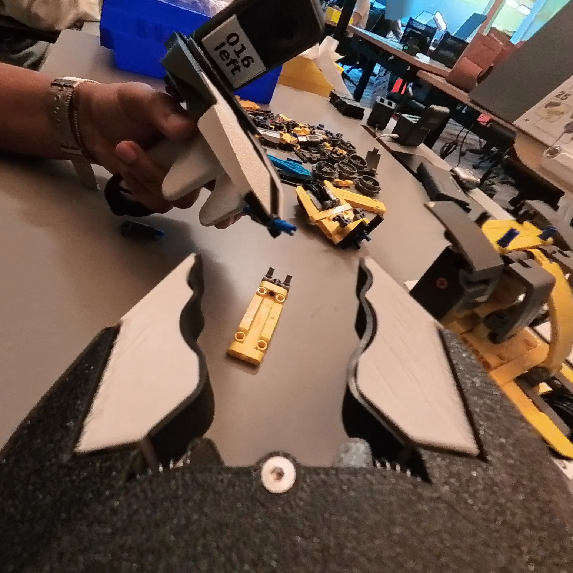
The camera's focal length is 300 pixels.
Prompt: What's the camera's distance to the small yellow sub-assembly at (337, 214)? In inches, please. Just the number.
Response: 13.4

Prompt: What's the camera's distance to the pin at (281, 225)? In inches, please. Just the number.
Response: 5.6

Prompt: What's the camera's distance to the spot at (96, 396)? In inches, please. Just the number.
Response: 2.7

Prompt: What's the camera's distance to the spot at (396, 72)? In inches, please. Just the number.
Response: 89.2

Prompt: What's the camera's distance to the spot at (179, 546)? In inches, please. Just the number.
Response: 1.7

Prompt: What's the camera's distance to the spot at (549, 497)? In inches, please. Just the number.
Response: 2.1

